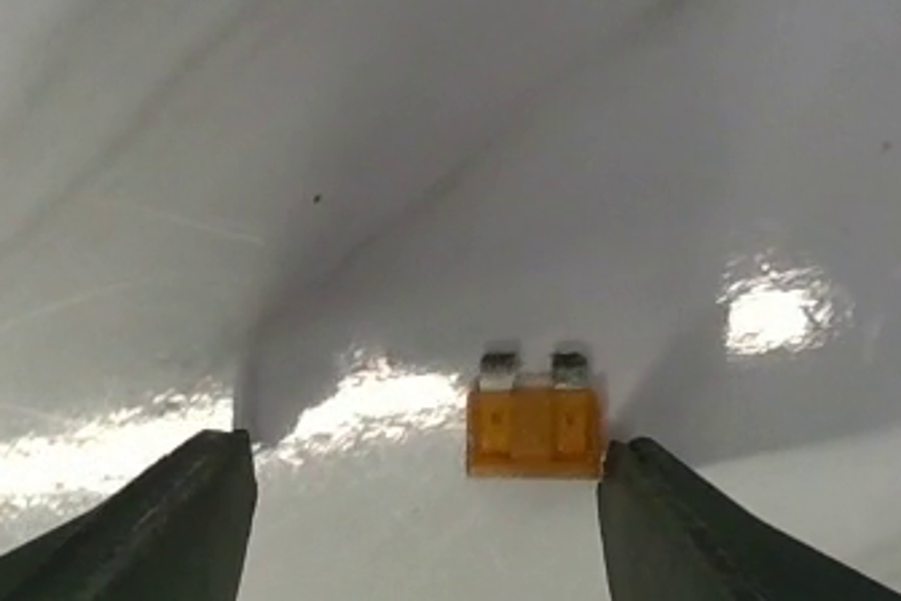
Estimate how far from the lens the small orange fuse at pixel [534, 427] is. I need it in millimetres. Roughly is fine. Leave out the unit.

147

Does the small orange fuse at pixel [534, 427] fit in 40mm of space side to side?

Yes

